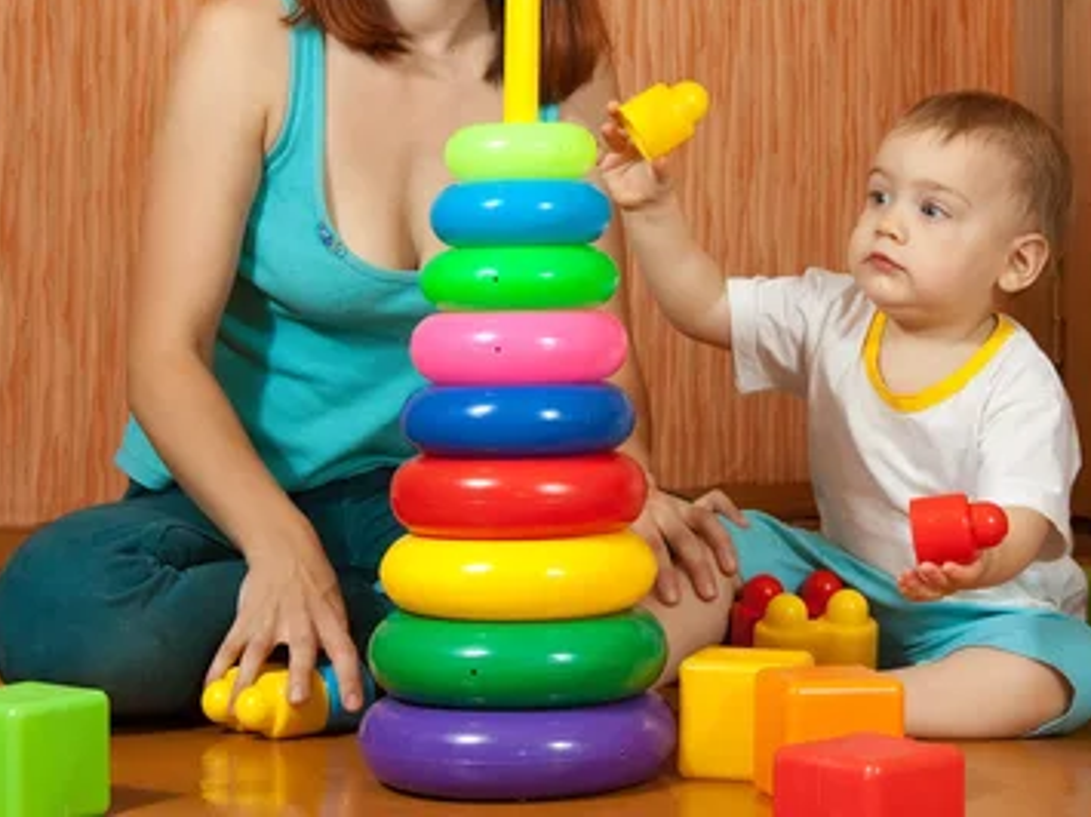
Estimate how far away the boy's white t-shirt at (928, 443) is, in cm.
177.1
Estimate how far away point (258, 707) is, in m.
1.543
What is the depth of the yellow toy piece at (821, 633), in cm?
165.5
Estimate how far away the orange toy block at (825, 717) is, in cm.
137.6
